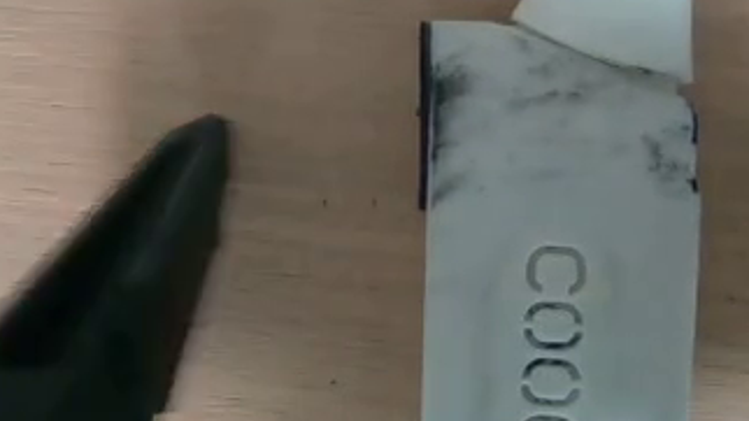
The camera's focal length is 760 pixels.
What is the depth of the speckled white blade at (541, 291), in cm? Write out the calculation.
Real size ≈ 4.2 cm
Endpoints: (426, 291), (694, 293)
Apparent size = √((694 − 426)² + (293 − 291)²) = 268 px
Distance = focal length × real size / apparent size = 760 × 4.2 / 268 = 11.9 cm
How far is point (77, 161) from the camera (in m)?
0.139
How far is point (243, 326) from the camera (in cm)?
13.7
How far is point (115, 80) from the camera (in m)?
0.140
